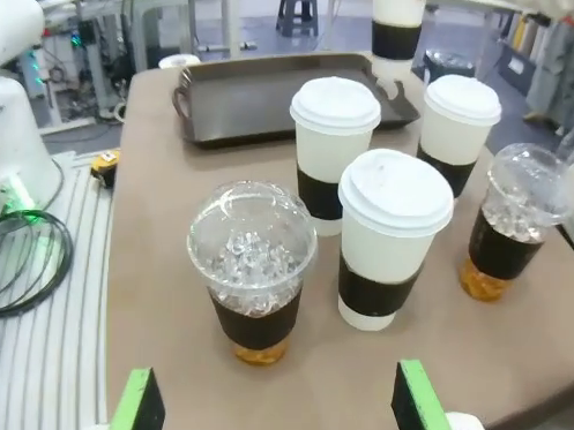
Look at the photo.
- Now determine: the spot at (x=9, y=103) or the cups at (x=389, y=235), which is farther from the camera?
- The spot at (x=9, y=103).
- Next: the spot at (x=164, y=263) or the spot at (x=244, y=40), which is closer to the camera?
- The spot at (x=164, y=263).
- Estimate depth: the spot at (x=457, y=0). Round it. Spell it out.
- One hundred seventy-seven centimetres.
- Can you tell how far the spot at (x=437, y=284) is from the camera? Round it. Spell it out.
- Forty-four centimetres.
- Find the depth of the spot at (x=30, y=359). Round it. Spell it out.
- Fifty-one centimetres.
